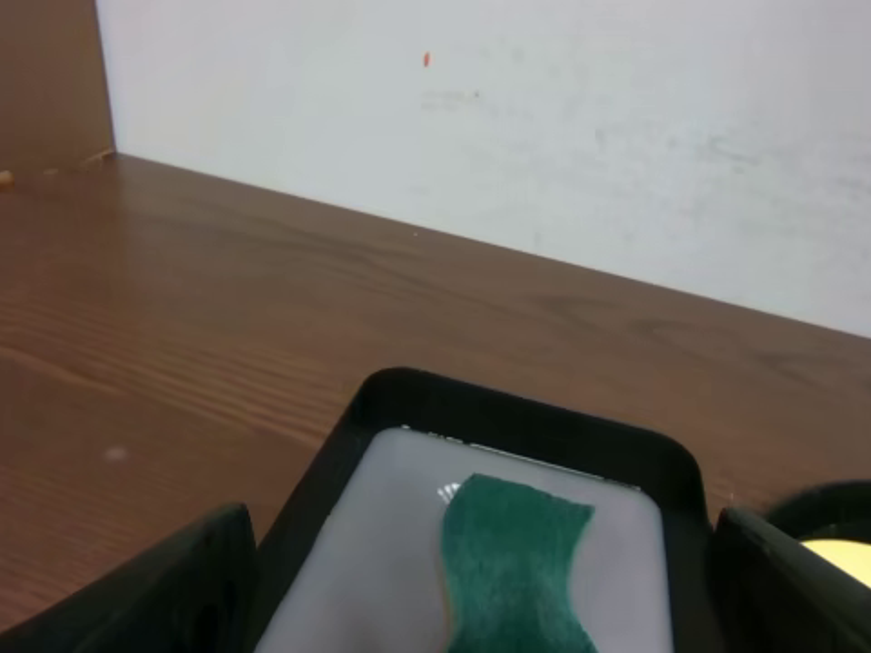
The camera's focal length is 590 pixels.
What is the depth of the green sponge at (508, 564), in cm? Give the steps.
Actual size: about 5.7 cm
Opposite edges: (443, 564), (570, 564)
Size in the image = 570 - 443 = 127 px
Distance = focal length * actual size / size in the image = 590 * 5.7 / 127 = 26.5 cm
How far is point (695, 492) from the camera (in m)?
0.31
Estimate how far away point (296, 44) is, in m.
0.57
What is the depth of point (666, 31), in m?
0.50
